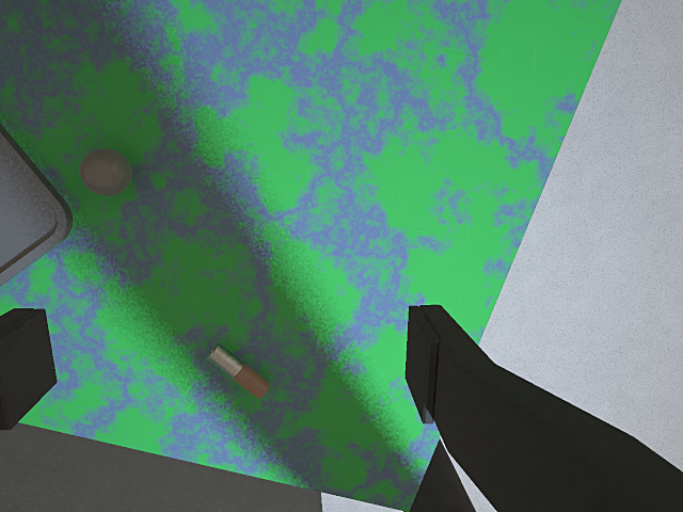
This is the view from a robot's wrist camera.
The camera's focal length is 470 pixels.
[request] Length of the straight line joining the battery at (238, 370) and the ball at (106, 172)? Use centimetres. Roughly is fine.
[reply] Looks like 21 centimetres.
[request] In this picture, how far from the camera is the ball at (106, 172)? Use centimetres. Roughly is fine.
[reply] Maybe 37 centimetres.
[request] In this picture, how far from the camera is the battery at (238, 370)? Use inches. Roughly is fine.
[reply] 17 inches, roughly.
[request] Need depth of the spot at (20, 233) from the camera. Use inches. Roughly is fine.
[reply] Approximately 16 inches.
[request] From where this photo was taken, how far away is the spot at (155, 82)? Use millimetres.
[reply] The camera is 391 millimetres from the spot at (155, 82).
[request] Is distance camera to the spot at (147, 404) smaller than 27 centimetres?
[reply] no
